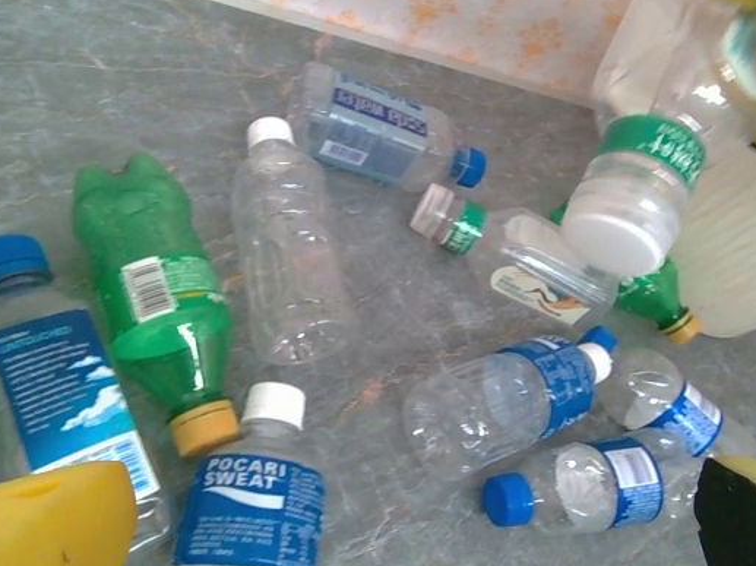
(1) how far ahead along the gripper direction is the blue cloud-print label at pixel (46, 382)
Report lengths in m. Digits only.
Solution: 0.125
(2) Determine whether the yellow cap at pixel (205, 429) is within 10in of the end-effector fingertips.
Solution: Yes
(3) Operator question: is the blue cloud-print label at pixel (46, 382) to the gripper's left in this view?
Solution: Yes
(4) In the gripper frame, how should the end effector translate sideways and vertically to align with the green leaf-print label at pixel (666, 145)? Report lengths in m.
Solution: 0.091 right, then 0.024 up
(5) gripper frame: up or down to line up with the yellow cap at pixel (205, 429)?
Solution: down
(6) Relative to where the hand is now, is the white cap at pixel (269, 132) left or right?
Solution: left
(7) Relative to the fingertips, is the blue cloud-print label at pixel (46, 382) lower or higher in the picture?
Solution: Higher
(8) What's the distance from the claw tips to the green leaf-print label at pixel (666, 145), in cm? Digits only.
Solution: 16.8
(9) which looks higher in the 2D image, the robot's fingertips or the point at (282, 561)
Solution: The robot's fingertips
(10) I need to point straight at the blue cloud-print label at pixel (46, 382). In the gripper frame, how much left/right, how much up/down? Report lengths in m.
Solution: 0.154 left, then 0.073 down
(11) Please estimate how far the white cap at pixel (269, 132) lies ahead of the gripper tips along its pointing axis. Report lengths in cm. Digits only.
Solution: 31.2
